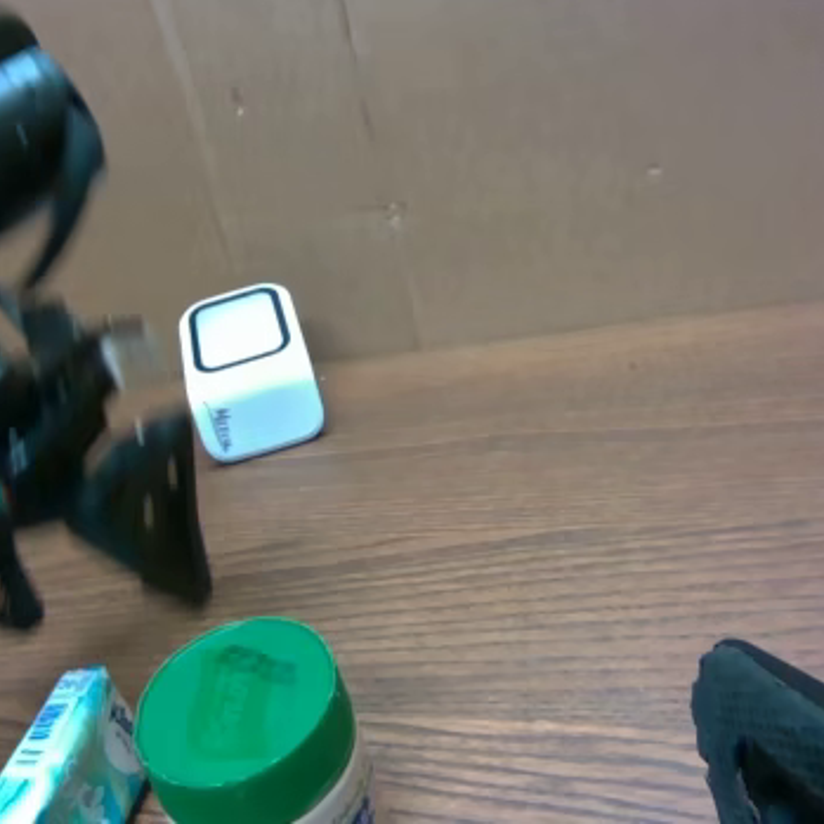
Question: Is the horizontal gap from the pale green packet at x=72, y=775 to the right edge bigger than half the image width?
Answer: yes

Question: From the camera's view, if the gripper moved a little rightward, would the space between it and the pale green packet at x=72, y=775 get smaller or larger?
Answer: larger

